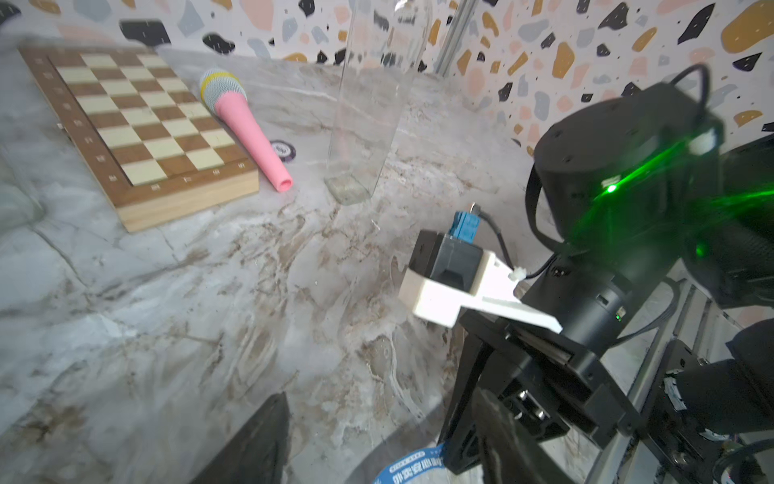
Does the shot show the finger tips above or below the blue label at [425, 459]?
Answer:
The finger tips appear above the blue label at [425, 459] in the shot.
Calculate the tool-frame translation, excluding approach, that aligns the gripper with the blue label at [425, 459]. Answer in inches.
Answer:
You'd move 1.2 inches right and 4.4 inches down.
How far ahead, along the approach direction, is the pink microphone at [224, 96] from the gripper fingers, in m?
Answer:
Estimated 0.303 metres.
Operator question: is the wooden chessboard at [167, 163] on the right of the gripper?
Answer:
No.
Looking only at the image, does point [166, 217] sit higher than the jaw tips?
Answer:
Yes.
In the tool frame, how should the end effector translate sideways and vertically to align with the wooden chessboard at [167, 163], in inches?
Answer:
Move 7.9 inches left and 1.7 inches up.
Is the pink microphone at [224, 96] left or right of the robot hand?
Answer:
The pink microphone at [224, 96]? left.
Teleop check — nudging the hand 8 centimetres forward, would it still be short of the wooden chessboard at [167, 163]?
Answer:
Yes.
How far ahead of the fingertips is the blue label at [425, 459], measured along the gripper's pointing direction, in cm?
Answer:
About 4.2 centimetres along the axis.
